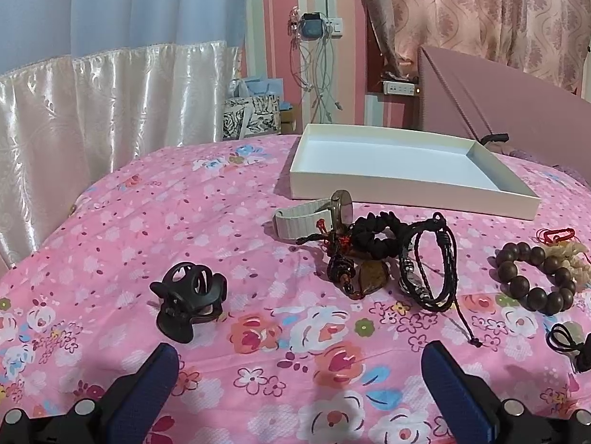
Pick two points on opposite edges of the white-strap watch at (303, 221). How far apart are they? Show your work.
True size ≈ 7.8 cm
Opposite edges: (275, 230), (352, 206)
Apparent size = sqrt((352 - 275)^2 + (230 - 206)^2) = 81 px
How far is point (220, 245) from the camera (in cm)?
26.9
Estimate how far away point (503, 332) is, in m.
0.179
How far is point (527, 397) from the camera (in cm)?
13.4
